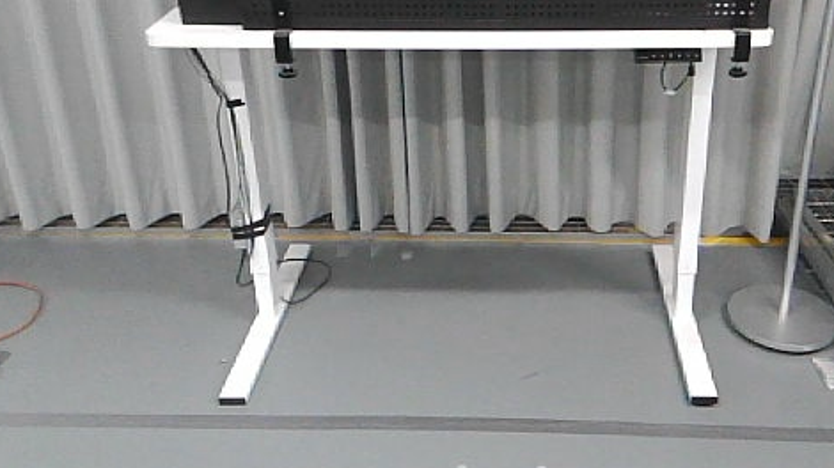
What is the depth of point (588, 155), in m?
2.524
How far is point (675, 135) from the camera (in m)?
2.502
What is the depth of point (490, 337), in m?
2.199
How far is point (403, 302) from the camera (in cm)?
231.9
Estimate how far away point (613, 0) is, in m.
1.636
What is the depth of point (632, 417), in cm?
196.7
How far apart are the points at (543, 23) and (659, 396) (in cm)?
90.0
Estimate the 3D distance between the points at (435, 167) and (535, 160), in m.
0.295
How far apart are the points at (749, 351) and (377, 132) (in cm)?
119.2
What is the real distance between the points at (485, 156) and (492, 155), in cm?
5.9
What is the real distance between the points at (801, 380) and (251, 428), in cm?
126.5
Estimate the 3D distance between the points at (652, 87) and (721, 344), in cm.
70.7
